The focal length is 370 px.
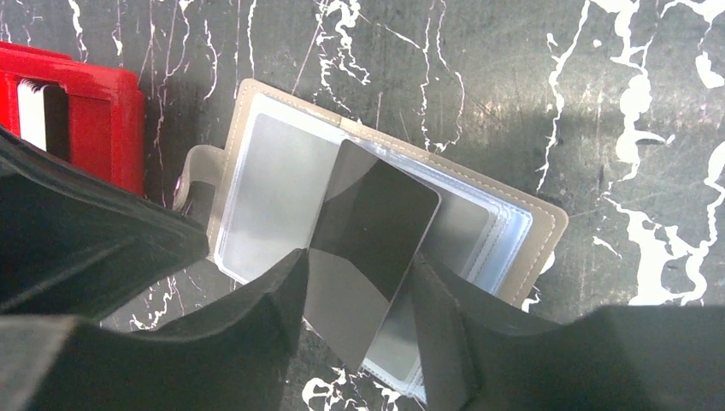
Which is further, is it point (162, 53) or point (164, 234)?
point (162, 53)

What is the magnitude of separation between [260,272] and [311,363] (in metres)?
0.057

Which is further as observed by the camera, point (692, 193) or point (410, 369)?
point (410, 369)

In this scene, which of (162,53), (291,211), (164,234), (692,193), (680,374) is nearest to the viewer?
(680,374)

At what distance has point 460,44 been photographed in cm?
14.5

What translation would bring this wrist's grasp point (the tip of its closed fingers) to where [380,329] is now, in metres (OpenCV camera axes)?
(0.009, 0.031, 0.007)

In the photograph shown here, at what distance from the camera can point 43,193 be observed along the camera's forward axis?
114 millimetres

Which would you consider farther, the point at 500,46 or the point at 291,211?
the point at 291,211

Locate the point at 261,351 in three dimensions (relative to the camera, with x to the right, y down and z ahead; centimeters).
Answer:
(-2.2, 3.0, 7.9)

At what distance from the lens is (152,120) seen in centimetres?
21.9

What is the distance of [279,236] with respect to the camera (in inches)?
7.27

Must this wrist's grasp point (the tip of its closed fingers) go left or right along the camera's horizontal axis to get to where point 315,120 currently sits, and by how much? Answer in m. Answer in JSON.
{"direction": "left", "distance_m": 0.019}

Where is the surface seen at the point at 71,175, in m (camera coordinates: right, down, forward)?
(-0.097, -0.011, 0.122)

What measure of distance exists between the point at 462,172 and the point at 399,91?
44mm

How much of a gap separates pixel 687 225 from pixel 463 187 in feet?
0.250

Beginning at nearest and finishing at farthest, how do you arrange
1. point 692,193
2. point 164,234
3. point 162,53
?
point 692,193, point 164,234, point 162,53

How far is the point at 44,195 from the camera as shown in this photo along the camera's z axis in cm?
11.4

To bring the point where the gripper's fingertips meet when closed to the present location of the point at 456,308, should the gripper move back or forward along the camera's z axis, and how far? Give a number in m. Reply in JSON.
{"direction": "back", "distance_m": 0.067}

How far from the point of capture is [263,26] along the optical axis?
179 mm

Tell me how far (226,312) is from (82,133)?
15.8 cm

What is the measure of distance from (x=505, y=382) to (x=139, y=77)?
247 mm

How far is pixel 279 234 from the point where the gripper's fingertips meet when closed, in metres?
0.053

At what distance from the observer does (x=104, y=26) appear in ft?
0.732

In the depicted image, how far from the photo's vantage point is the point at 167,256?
0.158 m

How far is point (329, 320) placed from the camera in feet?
0.552

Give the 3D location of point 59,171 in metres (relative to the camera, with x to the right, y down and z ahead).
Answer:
(-0.098, -0.012, 0.119)

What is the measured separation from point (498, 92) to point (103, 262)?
0.161 meters
